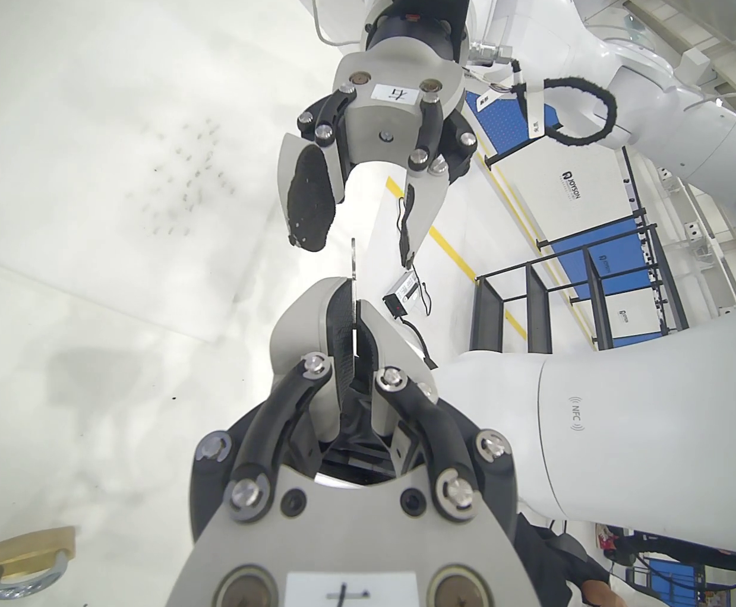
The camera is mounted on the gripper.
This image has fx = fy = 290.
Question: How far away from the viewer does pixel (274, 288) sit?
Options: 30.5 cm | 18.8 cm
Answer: 30.5 cm

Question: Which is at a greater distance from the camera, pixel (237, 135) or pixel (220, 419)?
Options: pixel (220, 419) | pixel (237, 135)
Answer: pixel (237, 135)

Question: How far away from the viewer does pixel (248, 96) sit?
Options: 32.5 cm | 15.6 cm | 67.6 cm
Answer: 32.5 cm

